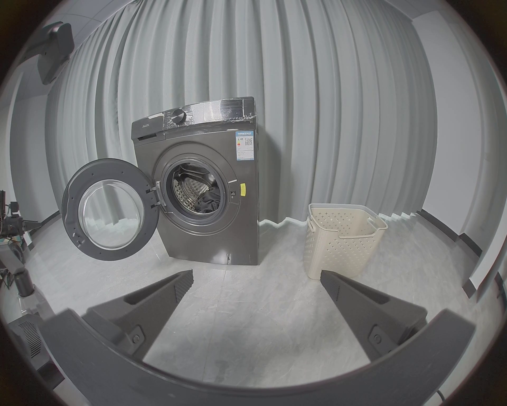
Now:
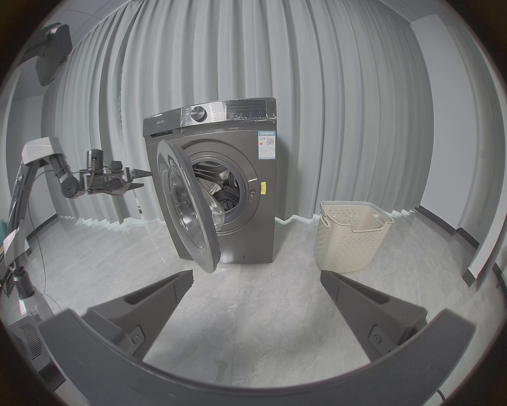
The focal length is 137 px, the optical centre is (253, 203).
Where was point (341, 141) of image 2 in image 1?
[335, 140]
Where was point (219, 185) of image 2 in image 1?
[207, 185]
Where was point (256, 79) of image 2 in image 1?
[246, 79]
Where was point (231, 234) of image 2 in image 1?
[214, 235]
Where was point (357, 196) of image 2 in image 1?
[356, 198]
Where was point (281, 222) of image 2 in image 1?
[274, 225]
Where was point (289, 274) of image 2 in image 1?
[274, 278]
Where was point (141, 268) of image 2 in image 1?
[133, 264]
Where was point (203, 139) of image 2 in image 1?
[184, 142]
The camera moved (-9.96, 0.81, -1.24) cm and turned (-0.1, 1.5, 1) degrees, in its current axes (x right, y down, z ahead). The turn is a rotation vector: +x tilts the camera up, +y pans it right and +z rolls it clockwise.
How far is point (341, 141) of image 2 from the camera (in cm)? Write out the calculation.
Match in image 1: (335, 140)
Lens distortion: too large to triangulate
Depth: about 89.8 cm
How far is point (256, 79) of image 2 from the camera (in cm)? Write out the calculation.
Match in image 1: (246, 79)
Lens distortion: too large to triangulate
Depth: about 74.0 cm
